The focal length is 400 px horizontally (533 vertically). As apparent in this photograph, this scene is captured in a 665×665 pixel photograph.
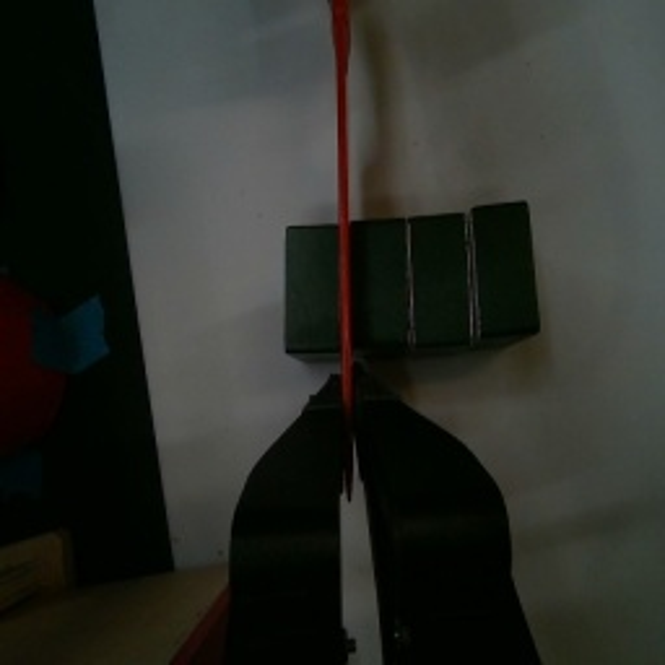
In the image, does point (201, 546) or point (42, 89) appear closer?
point (201, 546)

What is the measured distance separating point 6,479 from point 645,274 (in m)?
0.27

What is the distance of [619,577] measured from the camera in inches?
5.43

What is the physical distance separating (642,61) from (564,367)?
0.10 meters

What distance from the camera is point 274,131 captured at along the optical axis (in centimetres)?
17.3

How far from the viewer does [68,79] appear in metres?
0.19

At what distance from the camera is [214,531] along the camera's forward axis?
0.16 m

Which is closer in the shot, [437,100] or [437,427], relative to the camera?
[437,427]

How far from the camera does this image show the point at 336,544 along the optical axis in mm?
71

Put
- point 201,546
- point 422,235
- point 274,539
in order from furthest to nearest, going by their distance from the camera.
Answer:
point 201,546 > point 422,235 > point 274,539

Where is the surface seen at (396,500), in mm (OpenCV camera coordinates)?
(12, 24, 76)

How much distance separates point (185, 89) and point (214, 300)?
0.08 meters

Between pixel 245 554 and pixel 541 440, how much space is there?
11.9cm

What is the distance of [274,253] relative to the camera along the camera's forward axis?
6.59 inches

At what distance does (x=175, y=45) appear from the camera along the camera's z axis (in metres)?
0.18

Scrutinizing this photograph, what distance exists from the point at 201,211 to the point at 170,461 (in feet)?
0.26

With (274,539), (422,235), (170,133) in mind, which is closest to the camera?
(274,539)

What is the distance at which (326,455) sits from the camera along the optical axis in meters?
0.09

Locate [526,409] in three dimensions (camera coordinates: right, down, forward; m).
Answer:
(0.071, 0.021, 0.148)

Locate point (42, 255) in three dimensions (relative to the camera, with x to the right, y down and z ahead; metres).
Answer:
(-0.133, -0.027, 0.181)

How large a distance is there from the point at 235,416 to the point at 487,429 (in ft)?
0.32

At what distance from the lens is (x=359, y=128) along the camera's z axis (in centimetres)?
16.8
